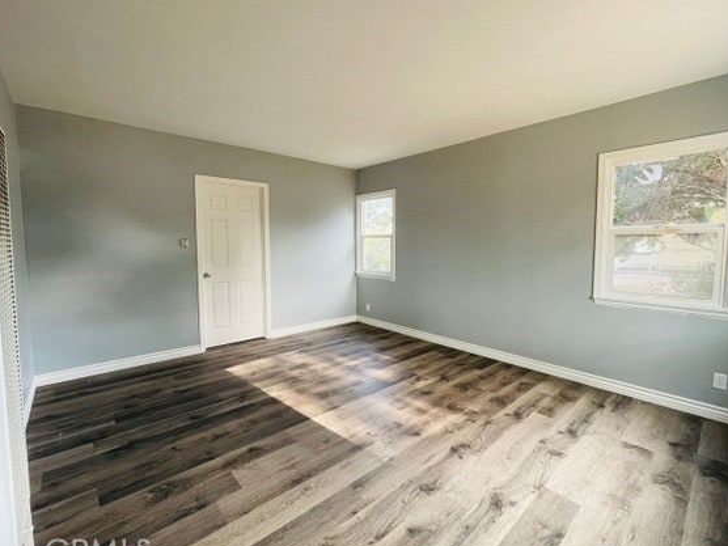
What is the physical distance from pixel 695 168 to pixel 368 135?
280cm

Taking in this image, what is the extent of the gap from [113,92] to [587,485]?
4155mm

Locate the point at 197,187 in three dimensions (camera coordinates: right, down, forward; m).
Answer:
(-1.87, -0.97, 3.74)

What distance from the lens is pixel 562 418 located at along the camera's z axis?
2.41 metres

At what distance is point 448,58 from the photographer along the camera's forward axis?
2.04m

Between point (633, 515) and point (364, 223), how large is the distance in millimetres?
4320

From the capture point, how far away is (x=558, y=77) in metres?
2.25

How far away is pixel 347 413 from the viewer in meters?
2.53

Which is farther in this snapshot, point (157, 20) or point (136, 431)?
point (136, 431)

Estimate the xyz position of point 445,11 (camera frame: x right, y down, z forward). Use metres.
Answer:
(0.42, -1.35, 1.62)

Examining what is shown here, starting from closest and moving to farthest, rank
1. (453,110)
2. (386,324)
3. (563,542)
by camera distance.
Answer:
(563,542), (453,110), (386,324)

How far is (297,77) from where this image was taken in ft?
7.61

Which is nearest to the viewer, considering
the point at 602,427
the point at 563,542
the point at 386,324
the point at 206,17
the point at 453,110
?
the point at 563,542

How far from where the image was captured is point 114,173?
10.7 feet

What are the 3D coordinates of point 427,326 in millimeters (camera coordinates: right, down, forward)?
(852, 701, 4310)

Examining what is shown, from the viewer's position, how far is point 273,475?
74.1 inches

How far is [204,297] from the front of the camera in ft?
12.8

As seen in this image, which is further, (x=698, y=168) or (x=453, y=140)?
(x=453, y=140)

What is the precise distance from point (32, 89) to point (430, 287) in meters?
4.11

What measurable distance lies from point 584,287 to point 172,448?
11.3ft

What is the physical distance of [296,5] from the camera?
1.62 meters

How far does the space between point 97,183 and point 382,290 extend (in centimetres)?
349

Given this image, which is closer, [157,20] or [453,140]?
[157,20]
